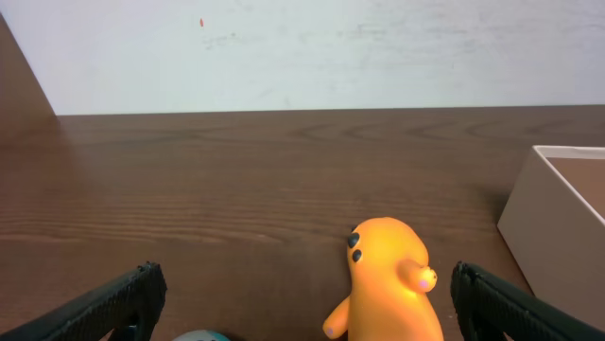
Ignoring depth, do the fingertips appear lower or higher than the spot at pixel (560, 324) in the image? Higher
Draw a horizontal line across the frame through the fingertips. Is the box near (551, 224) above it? Yes
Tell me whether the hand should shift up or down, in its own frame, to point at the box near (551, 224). Down
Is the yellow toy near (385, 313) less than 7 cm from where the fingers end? No
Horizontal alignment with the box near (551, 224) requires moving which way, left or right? Right
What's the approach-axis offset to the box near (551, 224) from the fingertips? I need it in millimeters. 129 mm
